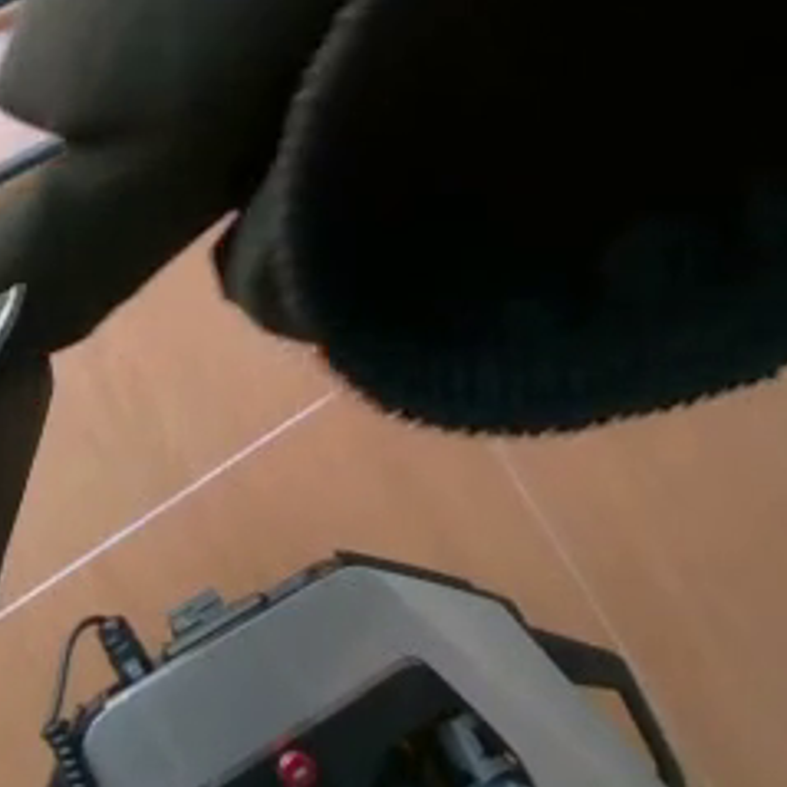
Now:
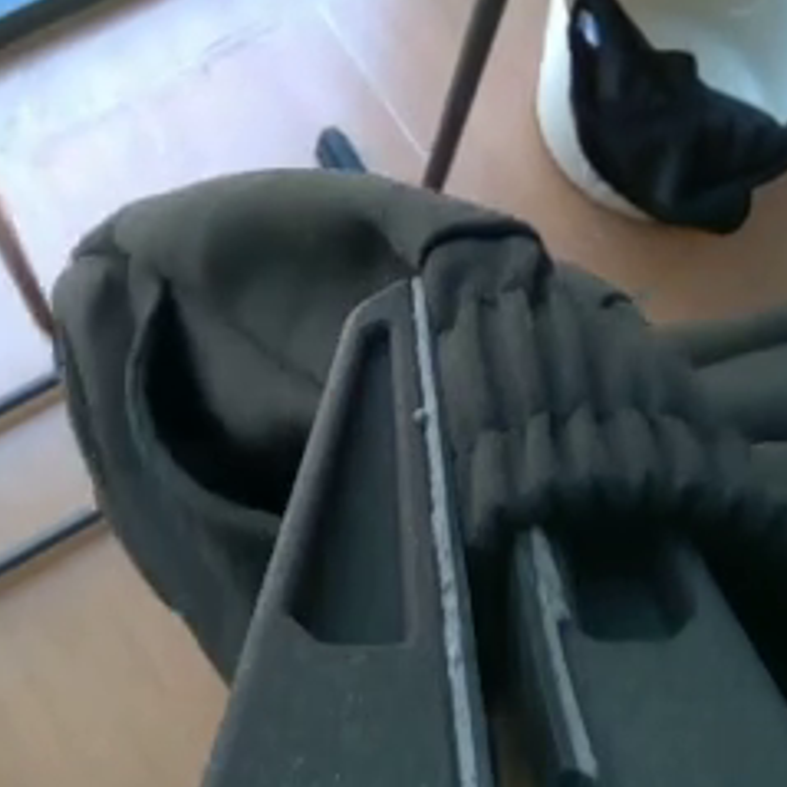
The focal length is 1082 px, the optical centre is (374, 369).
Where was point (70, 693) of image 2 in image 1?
out of view
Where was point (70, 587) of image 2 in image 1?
out of view
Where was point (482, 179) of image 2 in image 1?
out of view
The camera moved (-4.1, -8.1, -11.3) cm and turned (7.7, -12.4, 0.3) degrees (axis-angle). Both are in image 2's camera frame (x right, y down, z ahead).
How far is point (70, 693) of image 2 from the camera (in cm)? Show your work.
Same point in image 1: out of view, so can't triangulate
Depth by eye ≈ 118.2 cm
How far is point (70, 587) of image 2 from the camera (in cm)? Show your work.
Same point in image 1: out of view, so can't triangulate
Depth by eye ≈ 121.0 cm
